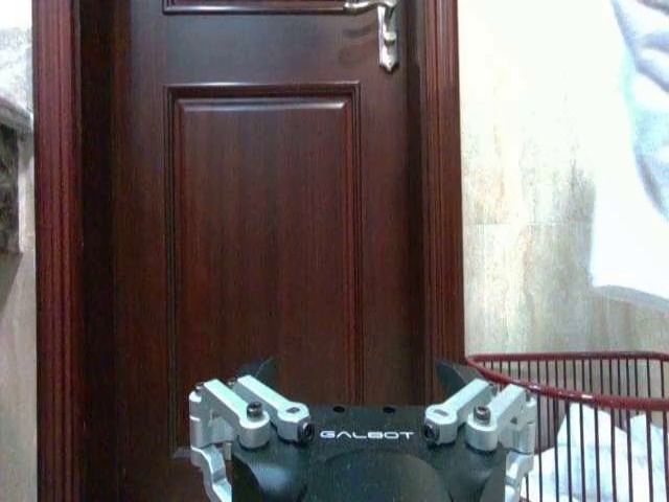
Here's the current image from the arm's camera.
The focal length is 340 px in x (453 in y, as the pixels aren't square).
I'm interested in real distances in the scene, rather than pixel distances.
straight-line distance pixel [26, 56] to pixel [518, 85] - 992 millimetres
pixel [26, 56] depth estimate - 664 millimetres
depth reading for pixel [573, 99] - 725 millimetres
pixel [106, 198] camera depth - 743 millimetres
